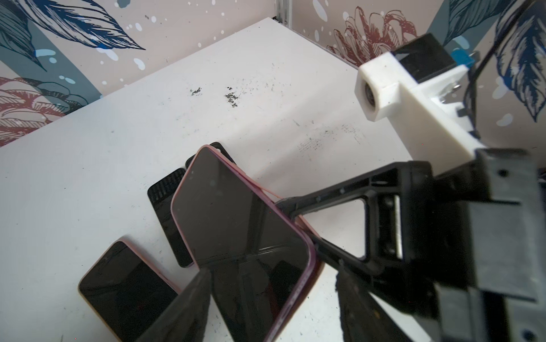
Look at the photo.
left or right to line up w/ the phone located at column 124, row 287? left
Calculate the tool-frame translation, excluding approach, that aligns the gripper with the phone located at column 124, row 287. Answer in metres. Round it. left 0.20 metres; down 0.16 metres
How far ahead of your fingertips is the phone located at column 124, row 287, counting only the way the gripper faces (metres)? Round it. 0.10 metres
